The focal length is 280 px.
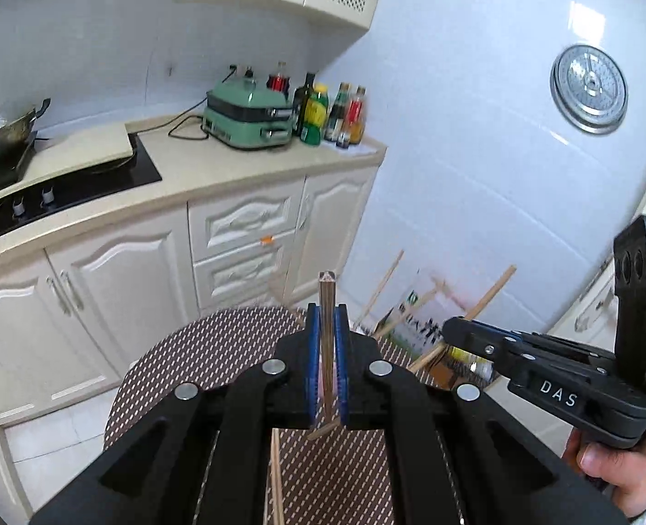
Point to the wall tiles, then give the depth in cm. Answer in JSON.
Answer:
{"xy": [486, 152], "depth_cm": 79.9}

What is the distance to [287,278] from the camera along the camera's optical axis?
120.2 cm

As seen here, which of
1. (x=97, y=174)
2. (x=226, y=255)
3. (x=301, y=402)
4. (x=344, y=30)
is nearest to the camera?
(x=301, y=402)

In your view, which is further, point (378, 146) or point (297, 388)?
point (378, 146)

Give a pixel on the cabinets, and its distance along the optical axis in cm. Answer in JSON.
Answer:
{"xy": [133, 276], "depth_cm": 64.3}

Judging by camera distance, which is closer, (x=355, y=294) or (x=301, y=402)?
(x=301, y=402)

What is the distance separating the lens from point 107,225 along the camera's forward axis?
50.7 cm

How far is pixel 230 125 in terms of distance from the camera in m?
0.780

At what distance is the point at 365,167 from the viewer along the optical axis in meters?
1.084

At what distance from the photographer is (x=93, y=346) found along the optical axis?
64.7 centimetres

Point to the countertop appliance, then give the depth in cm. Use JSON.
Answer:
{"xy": [248, 118], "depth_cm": 75.8}

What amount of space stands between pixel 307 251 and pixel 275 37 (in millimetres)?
979

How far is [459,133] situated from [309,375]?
3.366ft

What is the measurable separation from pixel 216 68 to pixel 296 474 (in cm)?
129.1

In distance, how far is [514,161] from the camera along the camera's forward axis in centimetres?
73.5

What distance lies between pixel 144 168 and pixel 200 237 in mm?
261

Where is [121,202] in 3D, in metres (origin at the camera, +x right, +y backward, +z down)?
(-0.464, -0.518, -0.129)

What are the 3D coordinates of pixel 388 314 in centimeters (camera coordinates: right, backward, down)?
(28.0, -117.9, 22.7)

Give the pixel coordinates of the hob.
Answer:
(55, 189)

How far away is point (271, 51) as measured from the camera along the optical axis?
990 millimetres

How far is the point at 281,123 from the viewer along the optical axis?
2.689ft
